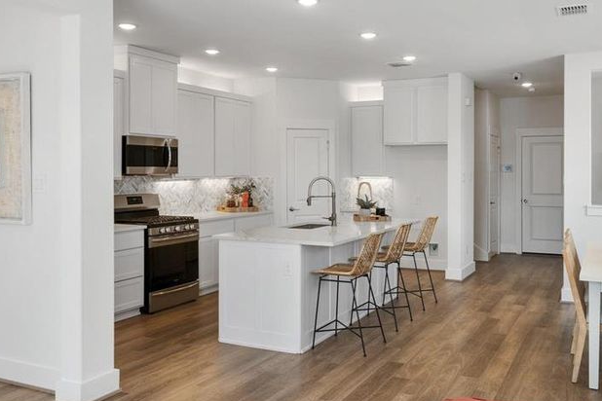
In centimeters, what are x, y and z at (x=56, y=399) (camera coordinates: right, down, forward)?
(-148, 121, 365)

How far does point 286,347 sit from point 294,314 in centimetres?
28

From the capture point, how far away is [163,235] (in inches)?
234

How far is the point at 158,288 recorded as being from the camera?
596cm

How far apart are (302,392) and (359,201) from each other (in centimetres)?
409

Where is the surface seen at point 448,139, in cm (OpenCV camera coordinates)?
(194, -80, 749)

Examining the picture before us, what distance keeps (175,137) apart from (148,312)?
1919 mm

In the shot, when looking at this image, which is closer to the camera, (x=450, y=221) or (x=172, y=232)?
(x=172, y=232)

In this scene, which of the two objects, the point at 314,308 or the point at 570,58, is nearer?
the point at 314,308

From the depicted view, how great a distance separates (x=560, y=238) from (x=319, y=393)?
7.04 meters

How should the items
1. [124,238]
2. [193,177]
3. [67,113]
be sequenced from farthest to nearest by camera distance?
[193,177]
[124,238]
[67,113]

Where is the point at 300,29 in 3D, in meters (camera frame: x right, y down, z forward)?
(0.00, -1.53, 5.13)

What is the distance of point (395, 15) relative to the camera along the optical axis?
463 centimetres

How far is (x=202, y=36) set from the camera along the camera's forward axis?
5.44 meters

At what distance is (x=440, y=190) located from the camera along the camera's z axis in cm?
821

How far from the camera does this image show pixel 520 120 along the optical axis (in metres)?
9.65

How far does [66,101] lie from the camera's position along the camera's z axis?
11.7ft

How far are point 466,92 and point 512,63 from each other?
1.05 metres

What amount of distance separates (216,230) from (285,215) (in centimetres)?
131

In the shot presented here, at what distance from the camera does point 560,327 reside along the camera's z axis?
5178 millimetres

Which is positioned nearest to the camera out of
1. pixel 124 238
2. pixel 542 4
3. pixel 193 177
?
pixel 542 4

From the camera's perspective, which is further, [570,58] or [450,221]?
[450,221]

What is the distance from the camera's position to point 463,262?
7560 millimetres
